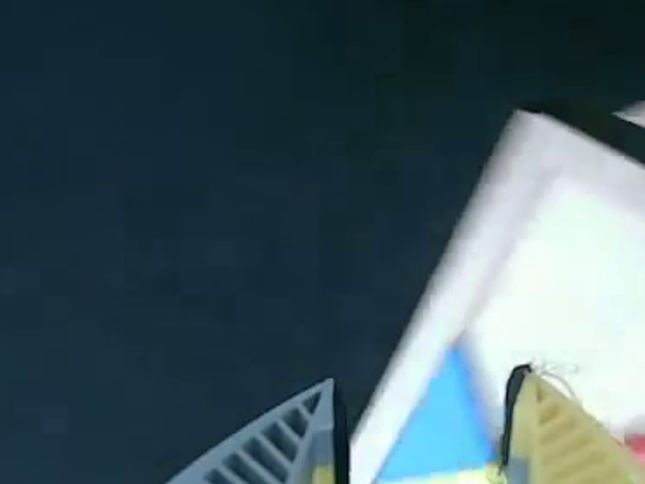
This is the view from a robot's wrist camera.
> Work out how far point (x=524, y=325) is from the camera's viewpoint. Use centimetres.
About 18.7 cm.
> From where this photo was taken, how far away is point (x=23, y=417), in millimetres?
About 244 mm.
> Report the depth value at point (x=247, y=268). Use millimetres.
About 210 mm.
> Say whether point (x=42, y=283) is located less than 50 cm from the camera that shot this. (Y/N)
Y.
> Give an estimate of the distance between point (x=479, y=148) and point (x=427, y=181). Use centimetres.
About 1.5 cm.
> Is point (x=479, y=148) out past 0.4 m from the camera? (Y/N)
N.
